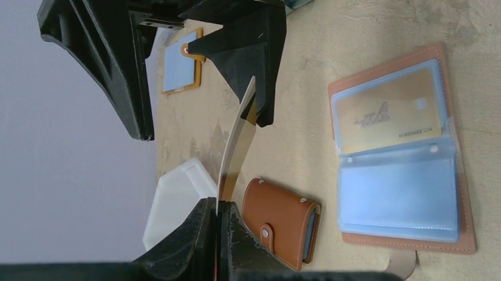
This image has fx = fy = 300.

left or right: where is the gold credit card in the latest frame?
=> right
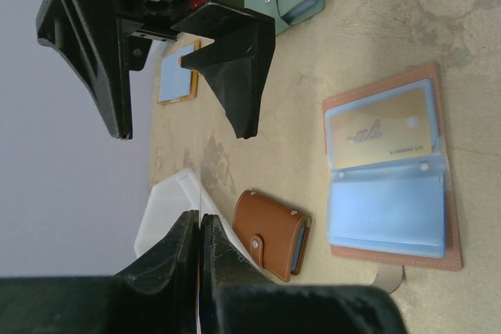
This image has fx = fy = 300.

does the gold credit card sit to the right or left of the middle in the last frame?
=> right
